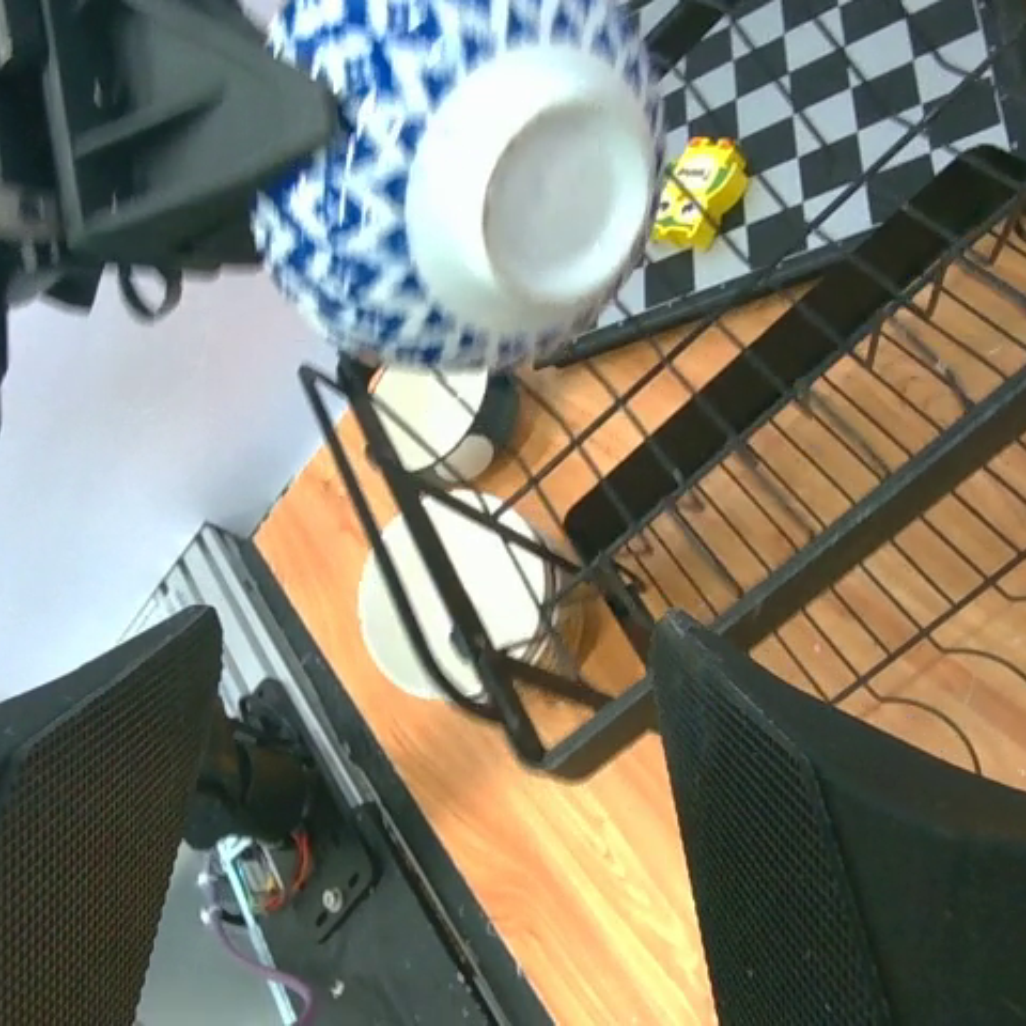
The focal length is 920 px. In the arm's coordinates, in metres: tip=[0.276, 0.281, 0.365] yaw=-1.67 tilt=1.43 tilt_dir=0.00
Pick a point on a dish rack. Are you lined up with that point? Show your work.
Dish rack: at (973, 529)
Spot straight below the gripper: (950, 886)
Error right in the image ≈ 0.050 m
Error up in the image ≈ 0.155 m
Image right, in the arm's axes = (cos(yaw), sin(yaw)) = (cos(-1.67), sin(-1.67)) = (-0.099, -0.995)
Image up, in the arm's axes = (-sin(yaw), cos(yaw)) = (0.995, -0.099)
Move = error right · image right + error up · image up = 0.050 · (-0.099, -0.995) + 0.155 · (0.995, -0.099) = (0.149, -0.065) m
Goal = tip + move = (0.276, 0.281) + (0.149, -0.065) = (0.425, 0.216) m
Length of the move = √(0.149² + (-0.065)²) = 0.163 m
Lined up (within 0.02 m)? 0.163 ≥ 0.02, so no
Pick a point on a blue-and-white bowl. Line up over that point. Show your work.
Blue-and-white bowl: at (449, 272)
Spot straight below the gripper: (950, 886)
Error right in the image ≈ -0.006 m
Error up in the image ≈ 0.091 m
Image right, in the arm's axes = (cos(yaw), sin(yaw)) = (cos(-1.67), sin(-1.67)) = (-0.099, -0.995)
Image up, in the arm's axes = (-sin(yaw), cos(yaw)) = (0.995, -0.099)
Move = error right · image right + error up · image up = -0.006 · (-0.099, -0.995) + 0.091 · (0.995, -0.099) = (0.091, -0.003) m
Goal = tip + move = (0.276, 0.281) + (0.091, -0.003) = (0.367, 0.278) m
Length of the move = √(0.091² + (-0.003)²) = 0.091 m
Lined up to begin with (within 0.02 m)? 0.091 ≥ 0.02, so no
